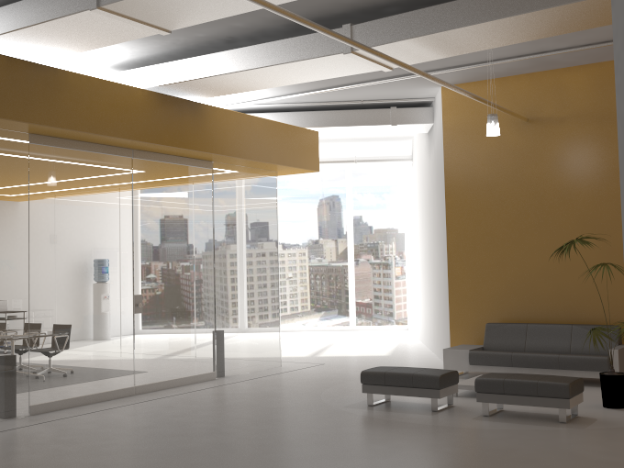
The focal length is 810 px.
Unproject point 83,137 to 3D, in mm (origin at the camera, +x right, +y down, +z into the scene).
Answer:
(-2786, -1182, 9810)

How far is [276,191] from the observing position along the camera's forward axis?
13.8m

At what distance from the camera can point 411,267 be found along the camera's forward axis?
19.6 metres

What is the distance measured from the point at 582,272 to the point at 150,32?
23.4 ft

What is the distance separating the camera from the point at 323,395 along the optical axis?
10.5 m

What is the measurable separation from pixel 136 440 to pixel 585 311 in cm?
699

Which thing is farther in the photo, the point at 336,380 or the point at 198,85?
the point at 336,380

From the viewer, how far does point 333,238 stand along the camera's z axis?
2118 centimetres

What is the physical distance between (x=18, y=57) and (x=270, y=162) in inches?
181

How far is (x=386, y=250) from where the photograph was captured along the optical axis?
21127mm

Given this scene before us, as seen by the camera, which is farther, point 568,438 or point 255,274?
point 255,274

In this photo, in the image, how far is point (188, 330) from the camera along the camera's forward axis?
11713mm

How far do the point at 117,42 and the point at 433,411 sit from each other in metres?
5.35

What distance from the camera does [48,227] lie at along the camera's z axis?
9619 millimetres

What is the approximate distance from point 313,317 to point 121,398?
10960 mm

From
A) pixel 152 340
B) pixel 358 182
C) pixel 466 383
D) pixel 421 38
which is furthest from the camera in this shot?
pixel 358 182

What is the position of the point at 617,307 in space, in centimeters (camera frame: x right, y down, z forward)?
(429, 104, 1167)

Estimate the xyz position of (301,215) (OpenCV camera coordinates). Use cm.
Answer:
(-28, -49, 2124)

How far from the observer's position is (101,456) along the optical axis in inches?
283

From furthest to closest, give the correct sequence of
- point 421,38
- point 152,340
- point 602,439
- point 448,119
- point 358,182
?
point 358,182, point 448,119, point 152,340, point 421,38, point 602,439

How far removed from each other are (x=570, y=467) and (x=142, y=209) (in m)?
6.57

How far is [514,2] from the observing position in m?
8.04
